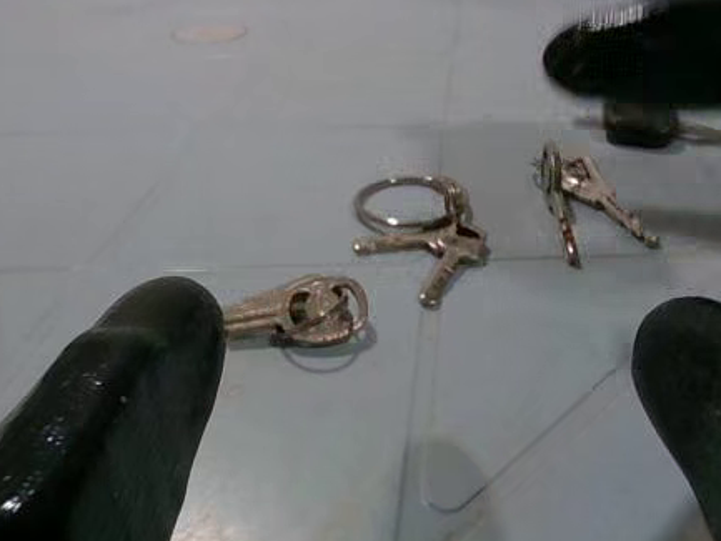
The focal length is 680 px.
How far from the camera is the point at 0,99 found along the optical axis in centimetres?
35.9

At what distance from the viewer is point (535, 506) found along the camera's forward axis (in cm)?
14.8

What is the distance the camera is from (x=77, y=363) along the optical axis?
7.0 centimetres

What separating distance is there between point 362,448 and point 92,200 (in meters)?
0.161

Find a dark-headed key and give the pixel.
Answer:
(643, 120)

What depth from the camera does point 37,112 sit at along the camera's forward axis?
0.342 meters

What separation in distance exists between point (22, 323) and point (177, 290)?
0.434 feet

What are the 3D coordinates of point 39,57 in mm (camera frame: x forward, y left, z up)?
(416, 196, 130)

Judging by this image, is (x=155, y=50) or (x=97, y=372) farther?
(x=155, y=50)

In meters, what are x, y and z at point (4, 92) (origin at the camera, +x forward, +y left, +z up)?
(0.366, 0.191, 0.096)

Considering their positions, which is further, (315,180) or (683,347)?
(315,180)

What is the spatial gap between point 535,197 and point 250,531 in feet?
0.547

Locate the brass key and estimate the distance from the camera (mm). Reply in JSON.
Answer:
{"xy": [292, 313], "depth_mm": 198}

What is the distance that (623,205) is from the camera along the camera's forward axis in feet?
0.833

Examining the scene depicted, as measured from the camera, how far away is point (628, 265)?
0.731 ft

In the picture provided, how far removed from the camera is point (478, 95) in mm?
342

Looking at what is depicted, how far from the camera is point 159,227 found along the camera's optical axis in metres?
0.247

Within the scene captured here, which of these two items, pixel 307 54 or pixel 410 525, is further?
pixel 307 54

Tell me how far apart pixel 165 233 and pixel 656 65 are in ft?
0.548
